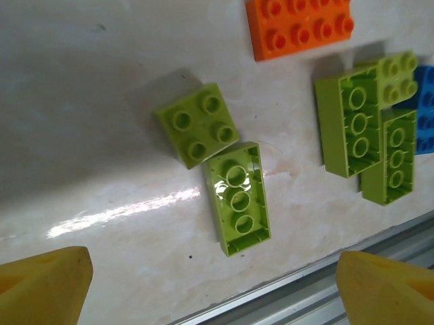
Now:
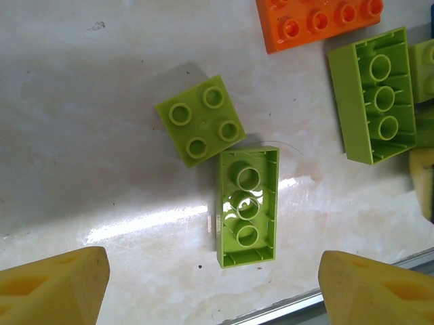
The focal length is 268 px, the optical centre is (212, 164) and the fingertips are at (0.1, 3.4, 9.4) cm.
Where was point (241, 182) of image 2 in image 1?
[230, 179]
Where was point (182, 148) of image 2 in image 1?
[184, 151]
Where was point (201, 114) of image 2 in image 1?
[200, 119]
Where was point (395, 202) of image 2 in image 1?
[356, 192]
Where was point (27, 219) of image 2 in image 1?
[22, 219]
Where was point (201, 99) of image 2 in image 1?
[201, 106]
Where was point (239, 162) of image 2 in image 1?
[228, 161]
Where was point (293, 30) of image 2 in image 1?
[280, 43]
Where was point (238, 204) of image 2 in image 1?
[231, 198]
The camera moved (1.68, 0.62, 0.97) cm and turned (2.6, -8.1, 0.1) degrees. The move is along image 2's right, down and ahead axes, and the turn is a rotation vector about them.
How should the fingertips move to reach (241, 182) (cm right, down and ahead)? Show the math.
In image 1: (230, 179)
Lens distortion: small
With the camera's turn undone = (230, 179) rotated by (-2.6, 8.1, -0.1) degrees = (269, 192)
Disparity in x = 269 - 241 = 28 px
Pixels from centre = 269 - 212 = 57 px
Depth = (focal length · move right - pixels from centre · move ahead) / disparity = (268 · 1.68 - 57 · 0.97) / 28 = (450.24 - 55.29) / 28 = 394.95 / 28 = 14.1 cm
Right of the camera = (x - centre x) · depth / focal length = (241 - 212) · 14.1 / 268 = 1.5 cm
Down from the camera = (y - centre y) · depth / focal length = (182 - 164) · 14.1 / 268 = 0.9 cm
From the fingertips = (right, down, depth) - fingertips = (1.5, 0.9, 14.1) - (0.1, 3.4, 9.4) = (1.4, -2.5, 4.7) cm
Between the fingers? no
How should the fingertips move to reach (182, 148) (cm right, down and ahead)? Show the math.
In image 1: (184, 151)
Lens distortion: small
With the camera's turn undone = (184, 151) rotated by (-2.6, 8.1, -0.1) degrees = (222, 163)
Disparity in x = 222 - 182 = 40 px
Pixels from centre = 222 - 212 = 10 px
Depth = (focal length · move right - pixels from centre · move ahead) / disparity = (268 · 1.68 - 10 · 0.97) / 40 = (450.24 - 9.7) / 40 = 440.54 / 40 = 11.0 cm
Right of the camera = (x - centre x) · depth / focal length = (182 - 212) · 11.0 / 268 = -1.2 cm
Down from the camera = (y - centre y) · depth / focal length = (148 - 164) · 11.0 / 268 = -0.7 cm
From the fingertips = (right, down, depth) - fingertips = (-1.2, -0.7, 11.0) - (0.1, 3.4, 9.4) = (-1.3, -4.1, 1.6) cm
Between the fingers? no
